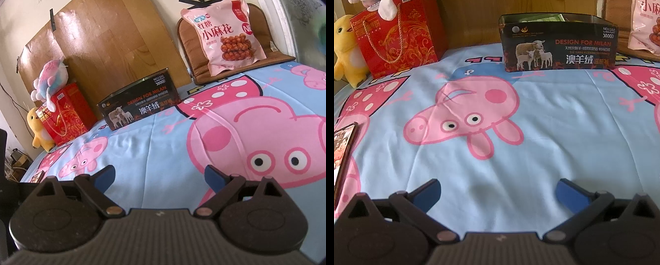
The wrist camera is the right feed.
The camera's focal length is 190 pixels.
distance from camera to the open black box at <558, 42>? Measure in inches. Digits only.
9.8
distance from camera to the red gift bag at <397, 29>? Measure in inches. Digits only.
12.7
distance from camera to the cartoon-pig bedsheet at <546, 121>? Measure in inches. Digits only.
8.0
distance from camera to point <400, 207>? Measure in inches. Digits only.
2.9
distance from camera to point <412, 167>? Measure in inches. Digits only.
7.2
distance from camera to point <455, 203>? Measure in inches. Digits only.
5.9
